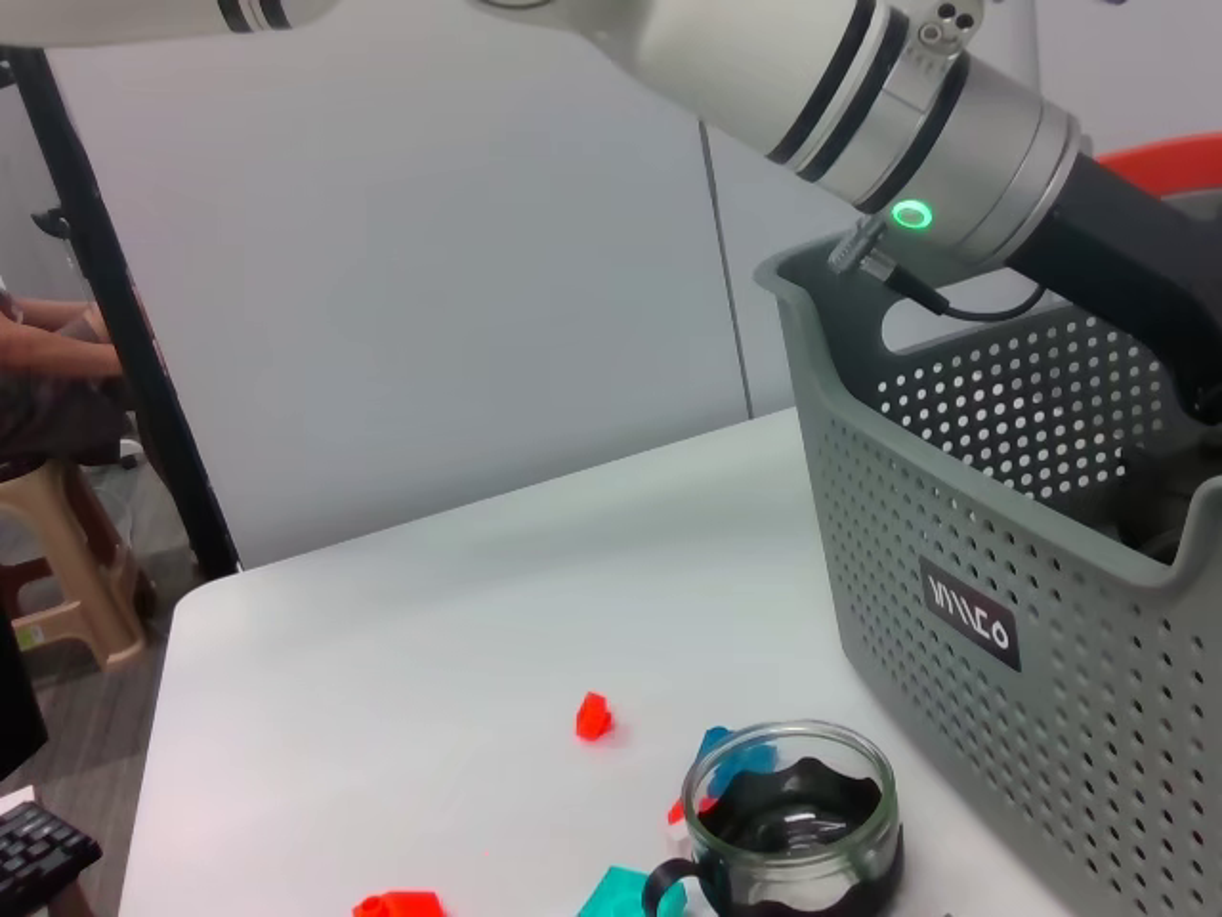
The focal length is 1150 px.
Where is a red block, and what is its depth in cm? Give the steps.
Pixel: (596, 721)
Endpoints: (593, 692), (593, 740)
Span in the image = 740 - 692 = 48 px
Physical span: about 2.2 cm
Distance from the camera = focal length * physical span / span in the image = 1150 * 2.2 / 48 = 52.7 cm
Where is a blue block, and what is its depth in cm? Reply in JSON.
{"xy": [621, 879], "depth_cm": 43.6}
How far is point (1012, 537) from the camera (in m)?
0.346
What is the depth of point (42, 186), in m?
3.022
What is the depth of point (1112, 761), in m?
0.337
